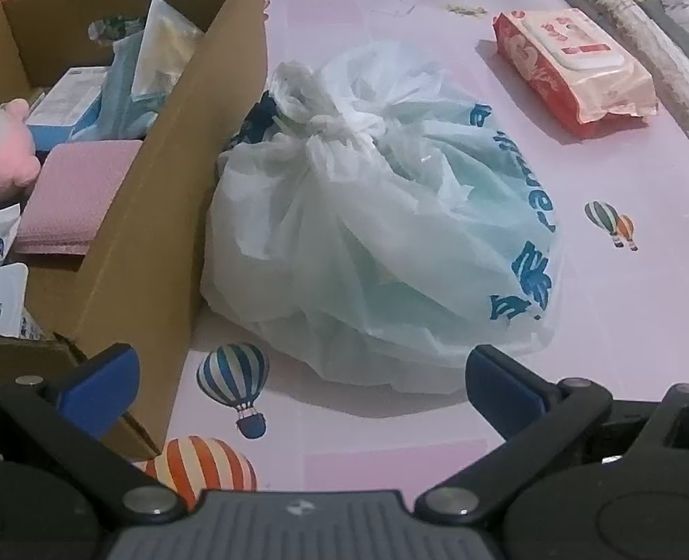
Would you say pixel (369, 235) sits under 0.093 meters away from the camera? Nope
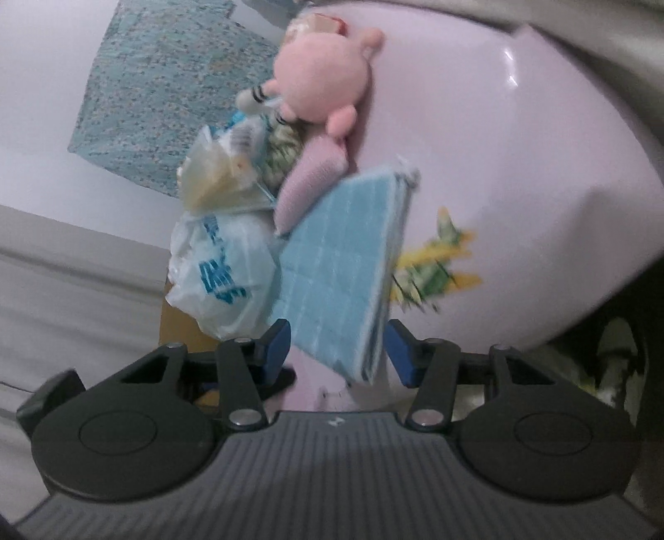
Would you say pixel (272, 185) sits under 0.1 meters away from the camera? Nope
